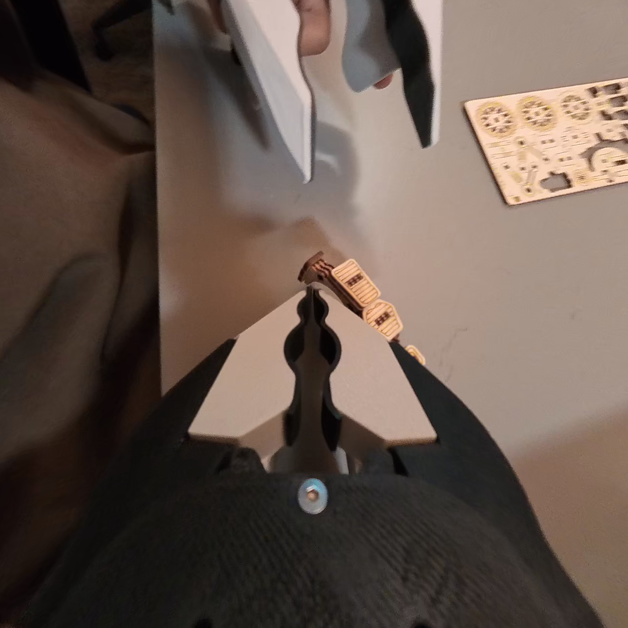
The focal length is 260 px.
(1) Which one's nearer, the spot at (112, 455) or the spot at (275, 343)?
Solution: the spot at (275, 343)
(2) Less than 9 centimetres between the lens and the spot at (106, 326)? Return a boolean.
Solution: false
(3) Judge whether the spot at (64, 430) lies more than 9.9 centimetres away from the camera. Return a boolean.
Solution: true
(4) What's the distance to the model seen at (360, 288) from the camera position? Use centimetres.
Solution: 12.8 centimetres
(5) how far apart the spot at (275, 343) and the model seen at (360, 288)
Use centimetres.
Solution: 5.5 centimetres
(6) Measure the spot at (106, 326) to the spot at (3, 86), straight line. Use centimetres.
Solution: 13.6 centimetres
